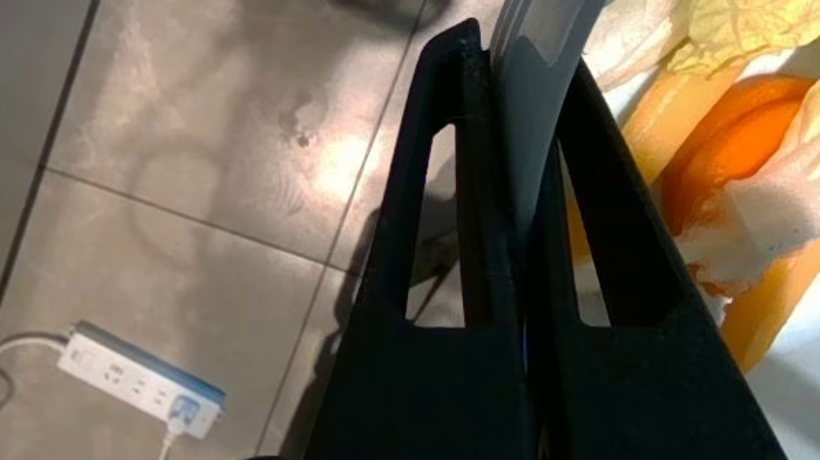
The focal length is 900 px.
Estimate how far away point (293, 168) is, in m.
1.13
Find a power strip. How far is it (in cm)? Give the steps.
Location: (106, 363)
Edge pixels: (66, 342), (216, 419)
Apparent span = √((216 - 66)² + (419 - 342)²) = 169 px
True span ≈ 21.2 cm
Distance = focal length · true span / apparent span = 900 · 21.2 / 169 = 112.9 cm
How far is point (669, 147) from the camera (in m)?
0.13
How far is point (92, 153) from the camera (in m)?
1.11
